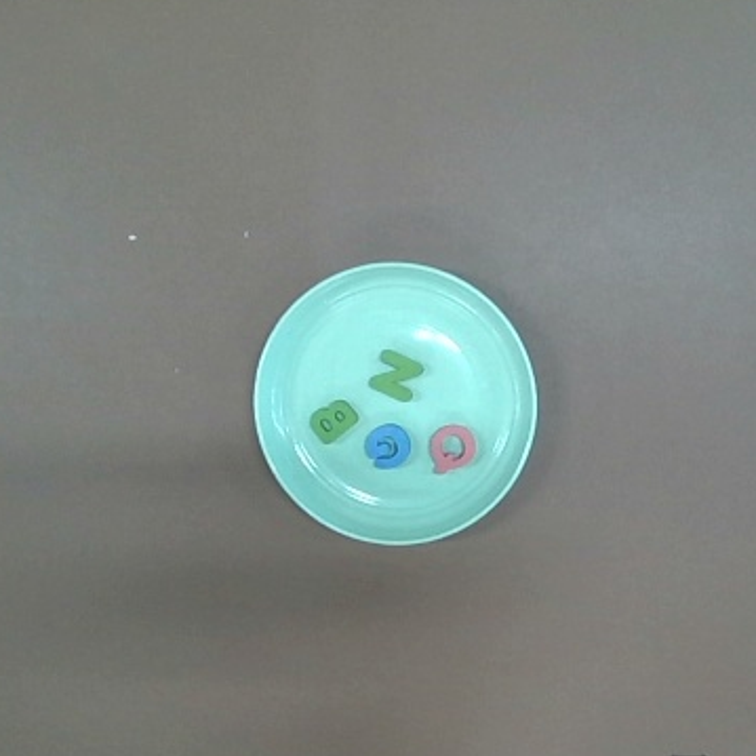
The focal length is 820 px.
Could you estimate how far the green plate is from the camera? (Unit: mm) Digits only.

591

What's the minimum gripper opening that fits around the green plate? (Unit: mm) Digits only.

197

